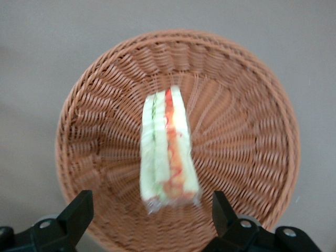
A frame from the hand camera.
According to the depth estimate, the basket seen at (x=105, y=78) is 9.9 inches from the camera.
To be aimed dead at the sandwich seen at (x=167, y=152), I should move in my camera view up.
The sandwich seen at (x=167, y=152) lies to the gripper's right.
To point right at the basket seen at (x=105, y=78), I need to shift 2.6 inches to the left and 3.8 inches up.
